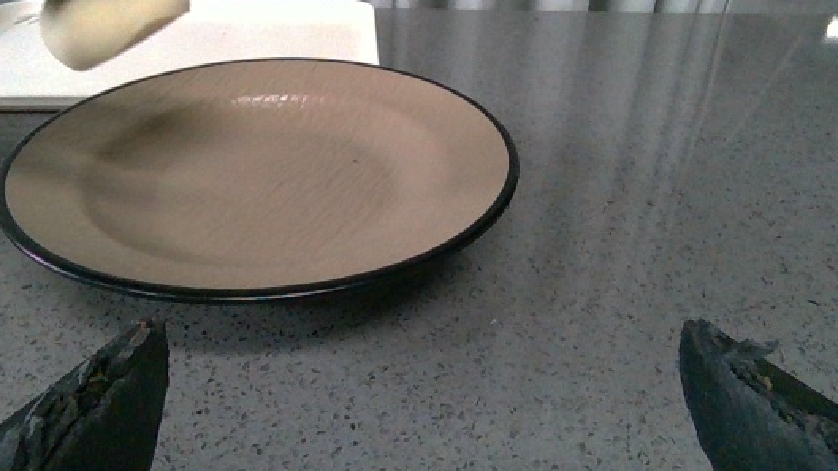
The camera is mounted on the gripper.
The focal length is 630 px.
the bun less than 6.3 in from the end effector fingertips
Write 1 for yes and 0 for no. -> 0
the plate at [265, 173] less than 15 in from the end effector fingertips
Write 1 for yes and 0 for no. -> 1
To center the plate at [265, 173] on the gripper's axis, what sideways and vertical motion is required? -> left 2.2 in / down 3.2 in
